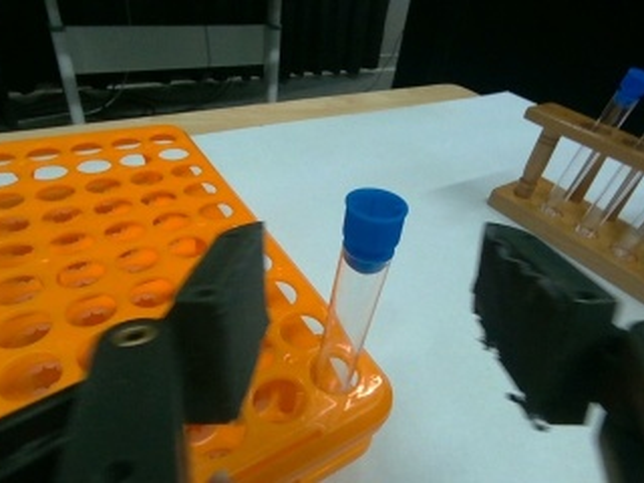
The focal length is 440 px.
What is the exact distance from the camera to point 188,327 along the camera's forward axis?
73 millimetres

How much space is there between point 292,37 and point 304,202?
2201 mm

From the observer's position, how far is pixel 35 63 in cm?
181.5

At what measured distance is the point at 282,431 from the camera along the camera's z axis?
13.9 centimetres

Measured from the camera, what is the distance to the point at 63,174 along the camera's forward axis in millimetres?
243

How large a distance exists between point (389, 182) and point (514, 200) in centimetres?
10.2

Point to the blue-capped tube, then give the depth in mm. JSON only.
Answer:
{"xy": [359, 292], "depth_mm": 124}

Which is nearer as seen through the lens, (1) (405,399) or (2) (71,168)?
(1) (405,399)

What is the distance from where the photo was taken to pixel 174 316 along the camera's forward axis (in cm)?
7.3

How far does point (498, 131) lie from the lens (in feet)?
1.649

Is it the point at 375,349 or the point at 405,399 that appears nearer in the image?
the point at 405,399

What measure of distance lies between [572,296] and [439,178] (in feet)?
1.111

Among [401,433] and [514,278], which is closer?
[514,278]

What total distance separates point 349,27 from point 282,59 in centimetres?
43.0

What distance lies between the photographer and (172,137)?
29.3 cm

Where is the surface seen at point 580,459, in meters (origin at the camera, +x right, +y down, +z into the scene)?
(0.117, 0.099, 0.194)

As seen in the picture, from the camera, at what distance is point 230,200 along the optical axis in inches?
9.45

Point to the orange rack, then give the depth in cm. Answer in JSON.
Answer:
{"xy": [57, 262], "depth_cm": 18.7}

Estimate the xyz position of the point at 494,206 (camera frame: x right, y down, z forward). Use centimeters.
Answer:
(14.4, -3.0, 36.2)
